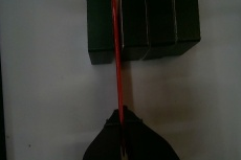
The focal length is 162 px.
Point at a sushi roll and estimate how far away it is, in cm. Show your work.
Pixel: (144, 24)
Opposite edges: (121, 24), (146, 23)
Apparent size = sqrt((146 - 121)^2 + (24 - 23)^2) = 25 px
True size: about 1.8 cm
Distance = focal length * true size / apparent size = 162 * 1.8 / 25 = 11.7 cm
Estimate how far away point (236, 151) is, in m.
0.149
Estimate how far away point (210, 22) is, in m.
0.150
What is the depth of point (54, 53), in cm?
14.3
